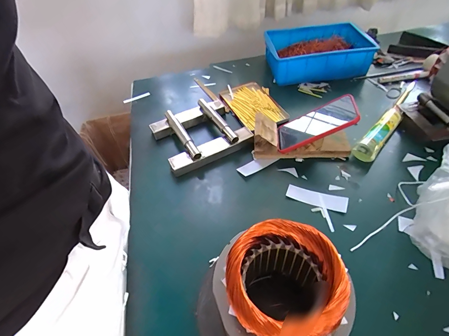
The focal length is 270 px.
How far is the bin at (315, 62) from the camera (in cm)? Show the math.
Endpoints: (265, 58), (379, 47)
Real size ≈ 34.2 cm
Size in pixels = √((379 − 265)² + (58 − 47)²) = 115 px
Distance from the camera = focal length × real size ÷ size in pixels = 270 × 34.2 ÷ 115 = 80.3 cm
